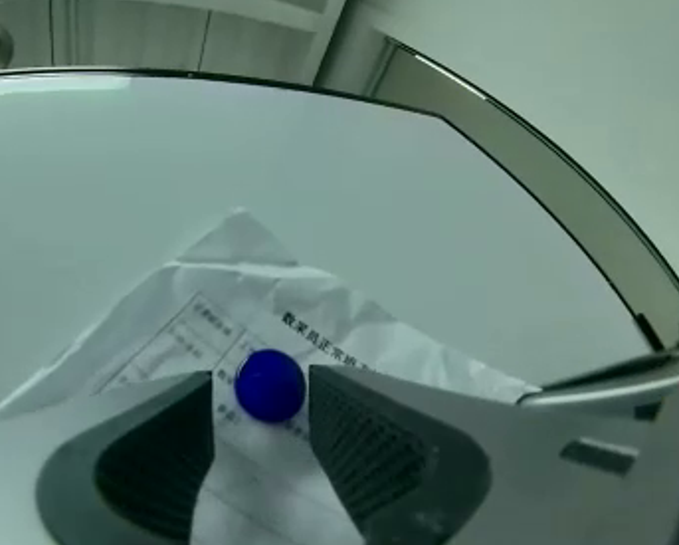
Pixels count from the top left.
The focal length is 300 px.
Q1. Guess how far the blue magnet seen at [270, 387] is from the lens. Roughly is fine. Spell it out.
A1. Eleven centimetres.

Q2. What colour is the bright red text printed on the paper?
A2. The text isn't red; it's dark, black or grey.

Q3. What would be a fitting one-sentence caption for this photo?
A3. A gripper's two dark-padded fingers reach toward a round blue object on a creased, printed paper.

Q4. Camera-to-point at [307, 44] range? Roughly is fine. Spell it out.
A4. One hundred thirty-five centimetres.

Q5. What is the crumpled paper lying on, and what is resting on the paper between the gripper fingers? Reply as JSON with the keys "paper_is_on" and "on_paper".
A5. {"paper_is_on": "smooth pale surface", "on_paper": "round blue object"}

